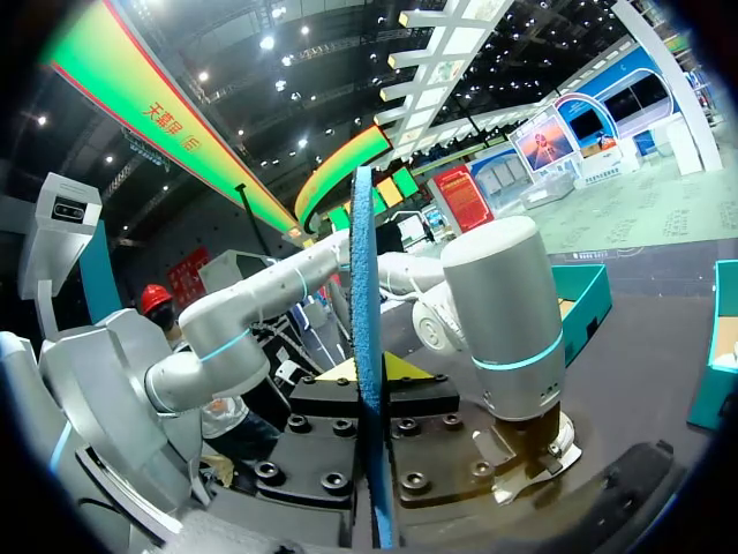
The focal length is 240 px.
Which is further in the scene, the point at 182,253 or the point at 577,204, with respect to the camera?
the point at 182,253

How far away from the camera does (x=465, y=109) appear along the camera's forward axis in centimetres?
739.5

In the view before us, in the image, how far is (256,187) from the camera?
664.7cm

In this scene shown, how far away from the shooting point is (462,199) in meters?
7.28

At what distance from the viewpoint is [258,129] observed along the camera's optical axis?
211.96 inches

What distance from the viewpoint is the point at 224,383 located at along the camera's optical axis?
337mm

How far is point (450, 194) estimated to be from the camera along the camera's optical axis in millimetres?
7390

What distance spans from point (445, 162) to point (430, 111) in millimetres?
2020

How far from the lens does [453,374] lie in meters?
0.72

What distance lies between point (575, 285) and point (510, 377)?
0.70 metres

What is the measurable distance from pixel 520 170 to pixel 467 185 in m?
1.94

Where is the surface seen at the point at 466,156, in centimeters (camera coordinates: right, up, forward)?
(349.6, 414.8, 817.2)

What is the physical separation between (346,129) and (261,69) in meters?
3.69

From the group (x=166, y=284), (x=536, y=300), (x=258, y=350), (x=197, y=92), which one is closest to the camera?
(x=536, y=300)

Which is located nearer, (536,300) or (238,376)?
(536,300)

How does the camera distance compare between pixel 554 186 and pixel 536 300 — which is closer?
pixel 536 300

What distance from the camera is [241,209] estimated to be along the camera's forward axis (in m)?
7.38

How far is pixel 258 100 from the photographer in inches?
178.08

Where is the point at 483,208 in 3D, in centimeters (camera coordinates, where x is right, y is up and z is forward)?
(347.3, 182.2, 707.9)

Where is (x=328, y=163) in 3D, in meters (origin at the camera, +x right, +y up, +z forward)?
(-1.500, 3.318, 7.356)

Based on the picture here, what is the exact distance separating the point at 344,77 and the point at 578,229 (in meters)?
6.29

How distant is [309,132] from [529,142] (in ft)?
21.74

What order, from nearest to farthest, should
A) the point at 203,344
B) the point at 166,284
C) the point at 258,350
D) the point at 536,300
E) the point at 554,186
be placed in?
the point at 536,300 < the point at 203,344 < the point at 258,350 < the point at 554,186 < the point at 166,284
